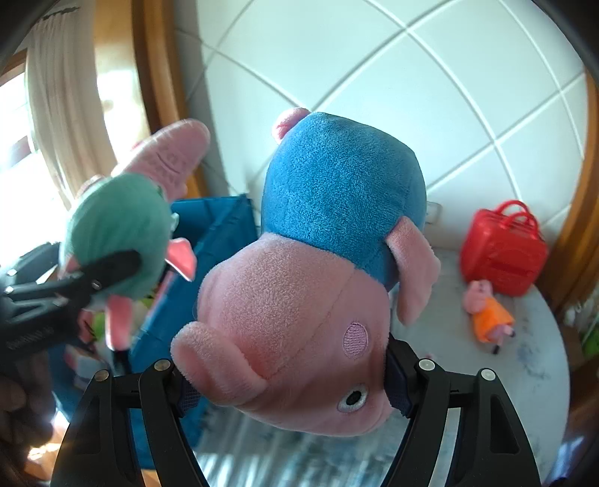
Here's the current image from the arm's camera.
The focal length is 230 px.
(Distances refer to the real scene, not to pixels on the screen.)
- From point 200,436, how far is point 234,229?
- 460 millimeters
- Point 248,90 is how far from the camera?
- 583 millimeters
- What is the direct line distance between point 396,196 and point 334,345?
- 63 millimeters
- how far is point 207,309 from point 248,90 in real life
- 749 millimeters
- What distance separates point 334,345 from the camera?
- 79 millimeters
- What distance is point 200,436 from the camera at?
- 356 millimeters
